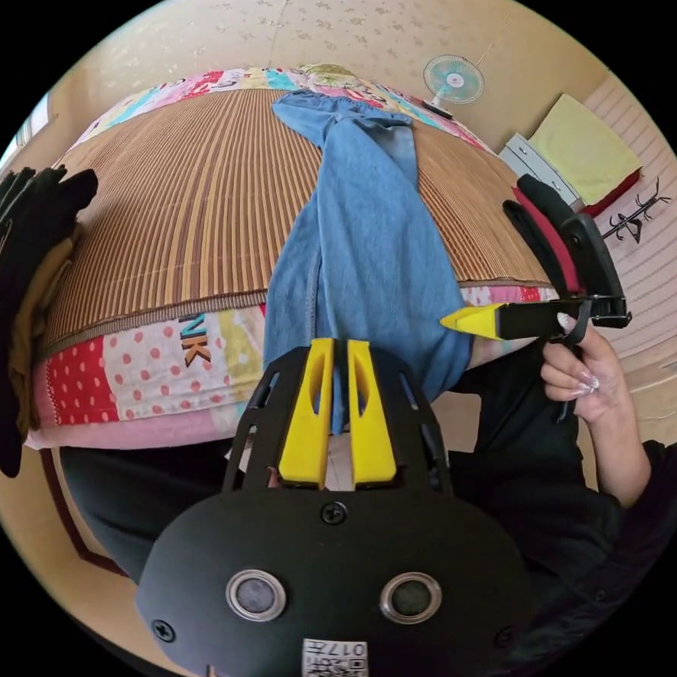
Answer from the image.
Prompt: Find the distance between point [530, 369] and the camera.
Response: 0.339 m.

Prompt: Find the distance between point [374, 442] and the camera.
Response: 0.069 m.

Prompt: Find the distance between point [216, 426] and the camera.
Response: 0.203 m.

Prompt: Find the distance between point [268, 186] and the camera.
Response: 0.244 m.

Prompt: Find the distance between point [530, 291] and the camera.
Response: 0.361 m.

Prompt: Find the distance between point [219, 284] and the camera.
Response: 0.182 m.

